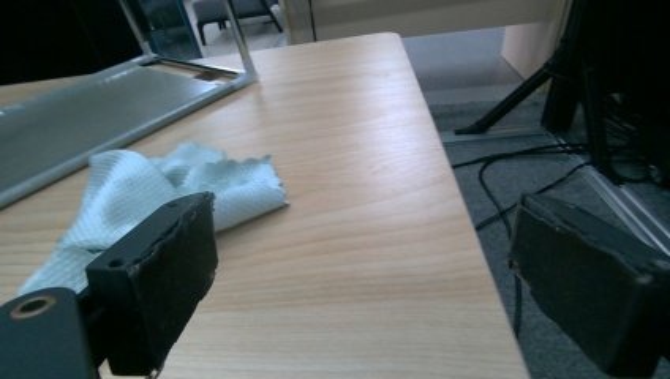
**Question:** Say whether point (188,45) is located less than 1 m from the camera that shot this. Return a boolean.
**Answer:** false

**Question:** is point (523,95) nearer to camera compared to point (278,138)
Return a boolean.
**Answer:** false

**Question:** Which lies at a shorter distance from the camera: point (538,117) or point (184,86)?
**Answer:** point (184,86)

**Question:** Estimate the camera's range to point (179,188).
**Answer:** 0.23 m

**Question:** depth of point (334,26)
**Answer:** 1.52 m

